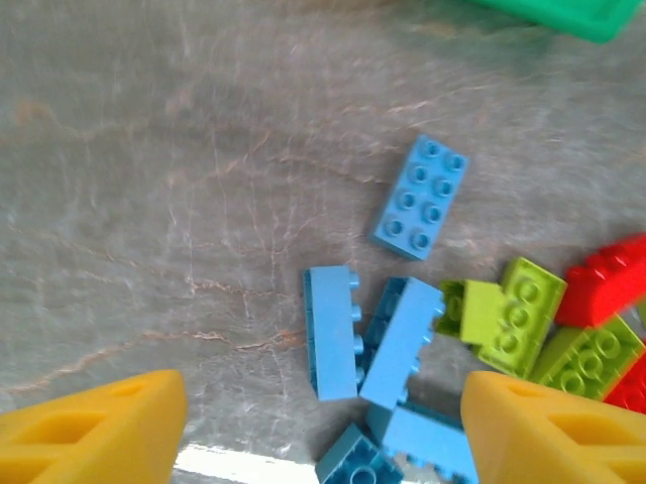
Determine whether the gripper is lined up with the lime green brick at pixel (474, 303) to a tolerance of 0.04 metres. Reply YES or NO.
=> NO.
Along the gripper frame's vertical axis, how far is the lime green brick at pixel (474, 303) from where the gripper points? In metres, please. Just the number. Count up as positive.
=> -0.044
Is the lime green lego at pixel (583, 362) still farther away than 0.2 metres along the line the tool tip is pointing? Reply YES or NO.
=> NO.
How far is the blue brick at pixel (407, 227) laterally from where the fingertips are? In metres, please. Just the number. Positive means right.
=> 0.045
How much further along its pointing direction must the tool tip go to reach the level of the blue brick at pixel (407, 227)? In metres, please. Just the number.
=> 0.127
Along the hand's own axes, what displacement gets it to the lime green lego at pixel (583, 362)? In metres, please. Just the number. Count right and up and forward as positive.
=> [0.150, -0.088, 0.106]
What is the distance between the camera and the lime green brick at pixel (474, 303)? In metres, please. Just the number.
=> 0.202
